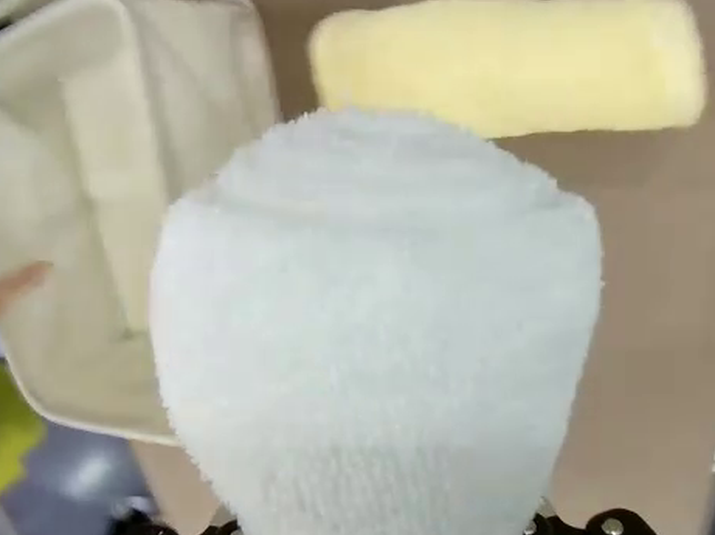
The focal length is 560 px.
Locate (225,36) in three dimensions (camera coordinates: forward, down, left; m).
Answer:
(0.334, -0.148, 0.084)

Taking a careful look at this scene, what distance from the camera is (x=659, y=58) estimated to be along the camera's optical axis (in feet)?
0.783

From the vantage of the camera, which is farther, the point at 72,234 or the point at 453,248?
the point at 72,234

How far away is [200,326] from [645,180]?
0.326 m

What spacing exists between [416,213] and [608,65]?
8.92 inches

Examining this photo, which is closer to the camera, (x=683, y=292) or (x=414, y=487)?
(x=414, y=487)

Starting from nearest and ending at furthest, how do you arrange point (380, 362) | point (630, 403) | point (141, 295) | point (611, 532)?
point (380, 362), point (611, 532), point (630, 403), point (141, 295)

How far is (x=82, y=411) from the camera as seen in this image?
390 mm

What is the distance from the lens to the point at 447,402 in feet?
0.243

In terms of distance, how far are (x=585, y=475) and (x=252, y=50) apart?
1.343 ft

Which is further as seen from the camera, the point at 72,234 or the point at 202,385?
the point at 72,234

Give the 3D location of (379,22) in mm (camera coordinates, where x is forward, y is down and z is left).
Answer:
(291, -135, -11)

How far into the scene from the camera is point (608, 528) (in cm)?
9.6

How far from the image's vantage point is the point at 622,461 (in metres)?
0.391

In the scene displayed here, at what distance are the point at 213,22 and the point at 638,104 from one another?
0.249m

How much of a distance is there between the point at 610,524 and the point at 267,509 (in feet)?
0.223

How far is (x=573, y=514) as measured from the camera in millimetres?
421

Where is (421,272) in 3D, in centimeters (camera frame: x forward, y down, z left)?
(7.3, 0.1, -0.8)

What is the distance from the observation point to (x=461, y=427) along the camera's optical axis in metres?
0.075

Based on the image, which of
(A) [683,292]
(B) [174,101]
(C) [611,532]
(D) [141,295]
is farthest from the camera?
(D) [141,295]

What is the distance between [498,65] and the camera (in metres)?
0.270

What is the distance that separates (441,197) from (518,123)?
0.774 feet

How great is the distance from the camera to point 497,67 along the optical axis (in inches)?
10.68
